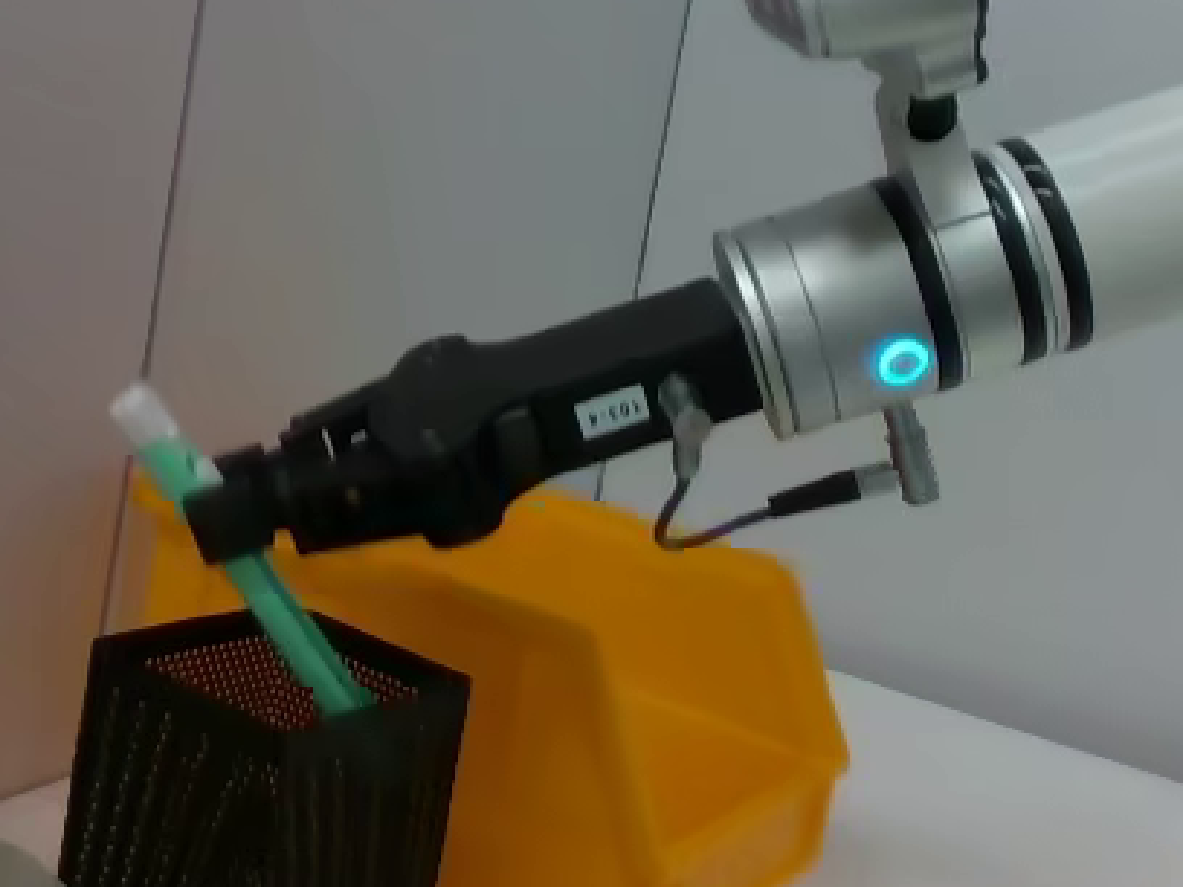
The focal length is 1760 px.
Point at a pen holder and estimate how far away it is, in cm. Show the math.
Location: (247, 827)
Opposite edges: (77, 768), (444, 822)
Apparent span = sqrt((444 - 77)^2 + (822 - 768)^2) = 371 px
Physical span: about 9.5 cm
Distance = focal length * physical span / apparent span = 1760 * 9.5 / 371 = 45.1 cm
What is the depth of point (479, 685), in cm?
52.5
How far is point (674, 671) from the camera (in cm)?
63.1
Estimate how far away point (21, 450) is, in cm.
57.6
